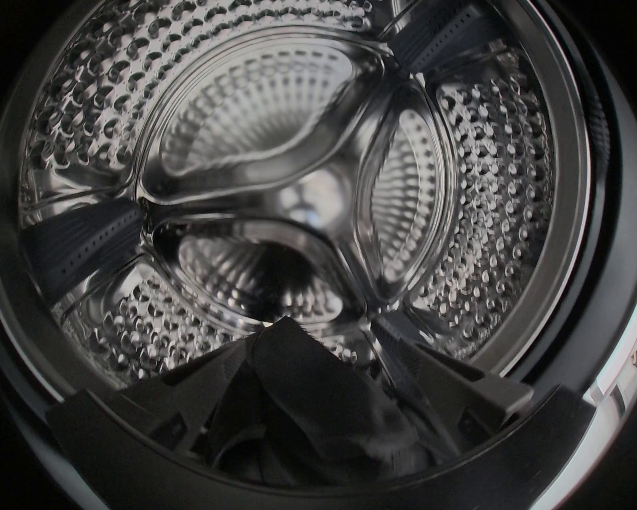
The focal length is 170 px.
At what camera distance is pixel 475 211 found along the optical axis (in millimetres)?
182
